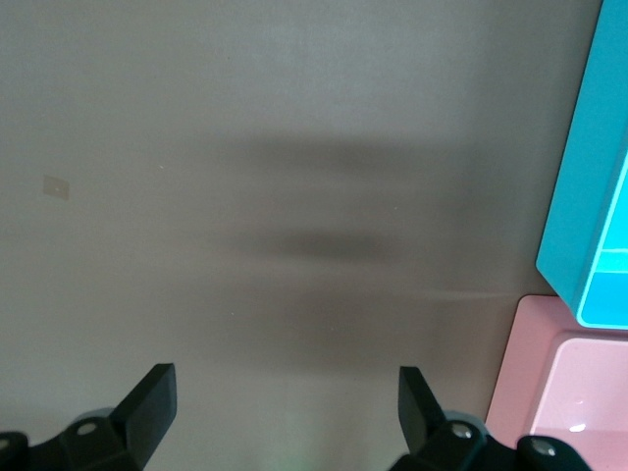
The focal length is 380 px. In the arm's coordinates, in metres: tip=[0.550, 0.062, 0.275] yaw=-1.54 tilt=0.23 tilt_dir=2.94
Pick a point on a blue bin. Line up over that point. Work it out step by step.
Blue bin: at (583, 254)
Going straight down, the gripper lands at: (317, 209)
Offset right in the image ~ 0.247 m
Offset up in the image ~ -0.019 m
Image right, in the arm's axes = (cos(yaw), sin(yaw)) = (cos(-1.54), sin(-1.54)) = (0.031, -1.000)
Image up, in the arm's axes = (-sin(yaw), cos(yaw)) = (1.000, 0.031)
Move = offset right * image right + offset up * image up = 0.247 * (0.031, -1.000) + (-0.019) * (1.000, 0.031) = (-0.011, -0.248) m
Goal = tip + move = (0.550, 0.062) + (-0.011, -0.248) = (0.539, -0.186) m
Length of the move = sqrt((-0.011)**2 + (-0.248)**2) = 0.248 m
Lined up before the move (within 0.02 m)? 0.248 >= 0.02, so no
